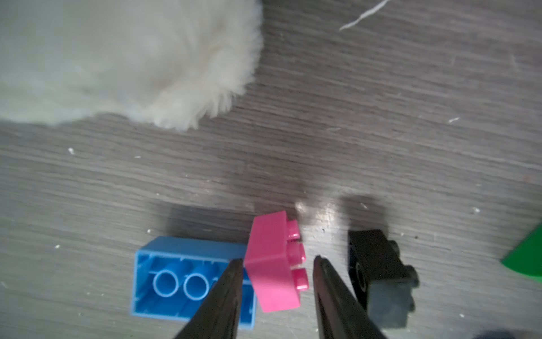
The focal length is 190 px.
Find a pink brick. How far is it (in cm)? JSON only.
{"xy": [275, 252], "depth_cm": 8.2}
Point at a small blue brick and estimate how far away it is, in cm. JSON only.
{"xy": [179, 266], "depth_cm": 10.3}
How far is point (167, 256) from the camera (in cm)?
10.2
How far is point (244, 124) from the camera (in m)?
0.09
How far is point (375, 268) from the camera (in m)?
0.09
